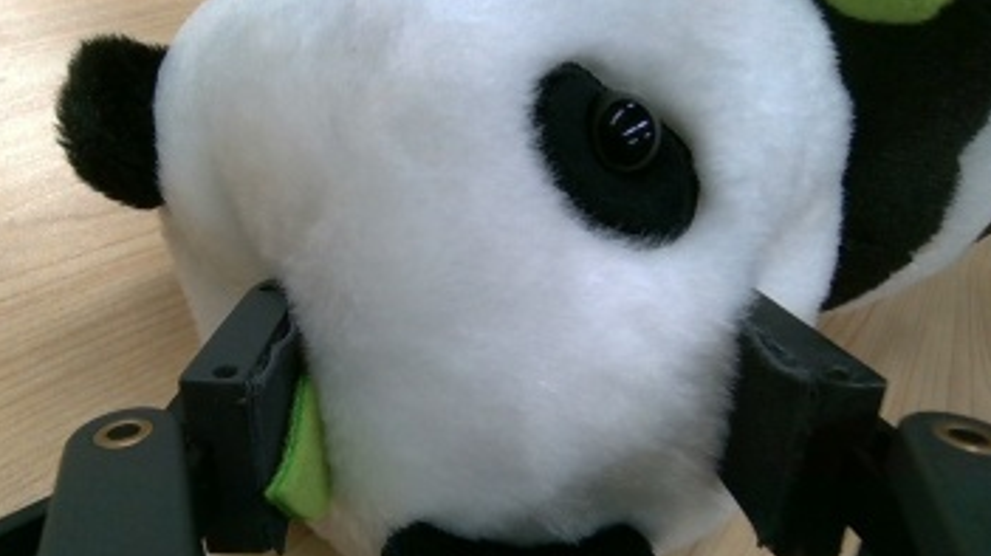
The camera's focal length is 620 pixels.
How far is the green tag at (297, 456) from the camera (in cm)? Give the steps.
True size ≈ 1.7 cm
Edge pixels: (297, 385), (297, 517)
Apparent size = 517 − 385 = 132 px
Depth = focal length × true size / apparent size = 620 × 1.7 / 132 = 8.0 cm
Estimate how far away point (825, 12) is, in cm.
8.6
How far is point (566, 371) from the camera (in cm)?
8.0
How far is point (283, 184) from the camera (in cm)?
9.5
